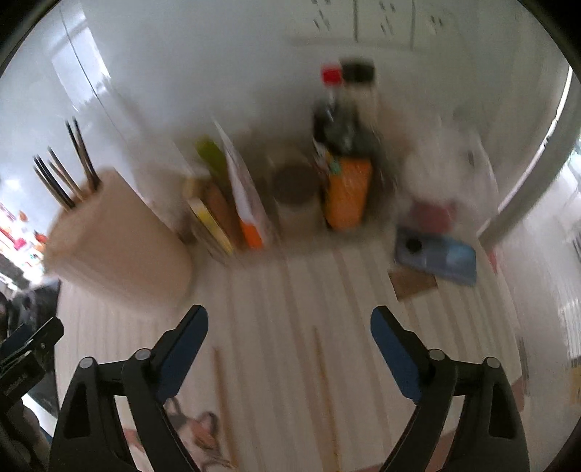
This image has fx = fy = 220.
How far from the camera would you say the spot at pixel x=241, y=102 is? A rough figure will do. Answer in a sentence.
Its depth is about 10 in.
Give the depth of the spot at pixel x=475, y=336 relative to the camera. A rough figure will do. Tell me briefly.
Maybe 9 in.
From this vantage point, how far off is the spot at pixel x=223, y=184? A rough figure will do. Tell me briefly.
11 in or so.
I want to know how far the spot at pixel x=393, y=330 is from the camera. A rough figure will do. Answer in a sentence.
It's roughly 3 in from the lens.
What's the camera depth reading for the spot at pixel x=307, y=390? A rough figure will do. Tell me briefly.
Approximately 9 in.
